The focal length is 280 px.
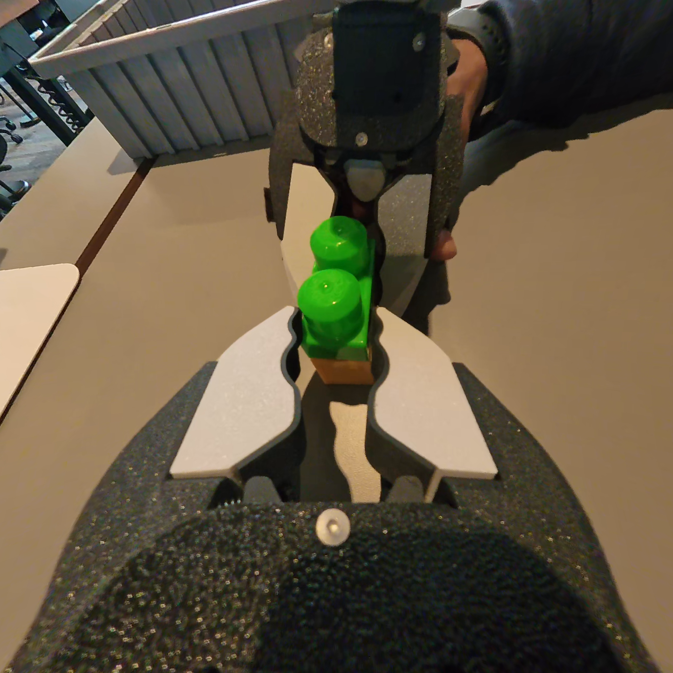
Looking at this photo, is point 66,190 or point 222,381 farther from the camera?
point 66,190

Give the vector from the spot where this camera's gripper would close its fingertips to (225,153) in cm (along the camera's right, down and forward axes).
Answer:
(-12.9, -20.3, 18.8)

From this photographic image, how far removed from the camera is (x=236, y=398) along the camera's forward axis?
7.9cm

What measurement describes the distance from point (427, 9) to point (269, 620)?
0.680 feet

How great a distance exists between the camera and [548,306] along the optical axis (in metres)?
0.177

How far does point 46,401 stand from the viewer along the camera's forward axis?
20.6 cm

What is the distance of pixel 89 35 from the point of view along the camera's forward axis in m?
0.316

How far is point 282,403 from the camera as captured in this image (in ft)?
0.255

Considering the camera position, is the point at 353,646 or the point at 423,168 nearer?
the point at 353,646

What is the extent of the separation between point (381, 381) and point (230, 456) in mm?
45

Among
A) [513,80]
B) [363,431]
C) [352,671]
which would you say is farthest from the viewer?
[513,80]

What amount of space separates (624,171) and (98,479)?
0.427 m

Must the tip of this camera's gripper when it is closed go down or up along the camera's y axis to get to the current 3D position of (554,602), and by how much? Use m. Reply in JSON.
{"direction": "down", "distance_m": 0.050}

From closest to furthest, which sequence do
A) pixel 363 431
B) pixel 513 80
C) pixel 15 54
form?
pixel 363 431
pixel 513 80
pixel 15 54

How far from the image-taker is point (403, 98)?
0.430 ft

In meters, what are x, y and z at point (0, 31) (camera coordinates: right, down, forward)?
(-1.398, -1.270, 1.174)

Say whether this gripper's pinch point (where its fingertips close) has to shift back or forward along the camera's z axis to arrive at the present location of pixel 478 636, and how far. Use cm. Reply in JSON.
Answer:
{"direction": "back", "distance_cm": 10.5}

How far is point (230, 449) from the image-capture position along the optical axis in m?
0.066

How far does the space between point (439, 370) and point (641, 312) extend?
0.548ft

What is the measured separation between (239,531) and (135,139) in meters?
0.448

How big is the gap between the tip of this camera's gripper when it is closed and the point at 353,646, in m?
0.118

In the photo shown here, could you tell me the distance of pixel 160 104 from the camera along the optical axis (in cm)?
30.3

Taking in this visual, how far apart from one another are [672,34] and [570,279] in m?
0.200

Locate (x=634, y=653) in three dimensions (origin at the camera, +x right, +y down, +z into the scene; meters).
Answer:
(0.042, 0.044, 0.040)

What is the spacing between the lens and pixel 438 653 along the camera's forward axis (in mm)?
37

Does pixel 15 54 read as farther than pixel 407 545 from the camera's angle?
Yes

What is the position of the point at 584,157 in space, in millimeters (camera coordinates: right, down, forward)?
(203, -147, 232)
